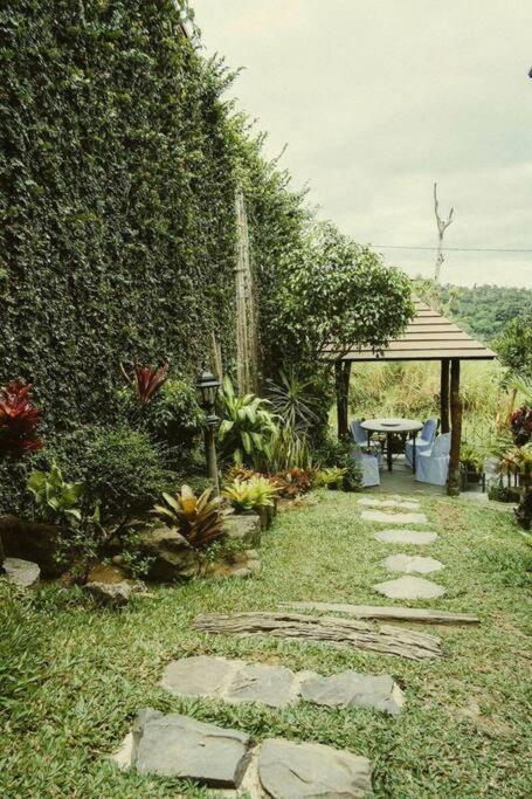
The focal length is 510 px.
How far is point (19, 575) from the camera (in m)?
2.930
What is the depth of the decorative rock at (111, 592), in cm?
305.1
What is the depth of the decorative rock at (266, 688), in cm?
237.8
